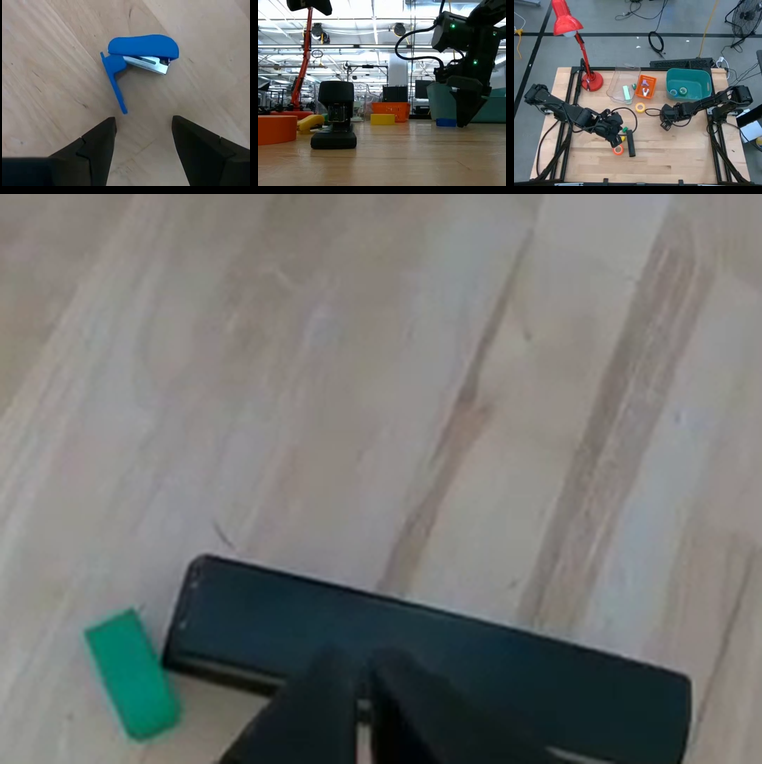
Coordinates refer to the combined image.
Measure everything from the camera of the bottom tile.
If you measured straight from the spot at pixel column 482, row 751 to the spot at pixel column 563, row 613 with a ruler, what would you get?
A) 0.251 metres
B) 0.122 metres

A) 0.251 metres

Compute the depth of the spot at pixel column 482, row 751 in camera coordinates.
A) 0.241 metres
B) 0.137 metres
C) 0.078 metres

C) 0.078 metres

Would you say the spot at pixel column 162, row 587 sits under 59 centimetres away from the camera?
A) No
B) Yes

B) Yes

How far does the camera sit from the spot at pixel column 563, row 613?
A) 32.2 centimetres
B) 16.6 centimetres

A) 32.2 centimetres

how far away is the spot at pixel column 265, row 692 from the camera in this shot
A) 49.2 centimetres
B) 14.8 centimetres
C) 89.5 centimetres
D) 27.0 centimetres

D) 27.0 centimetres

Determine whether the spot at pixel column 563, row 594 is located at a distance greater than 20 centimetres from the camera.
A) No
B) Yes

B) Yes

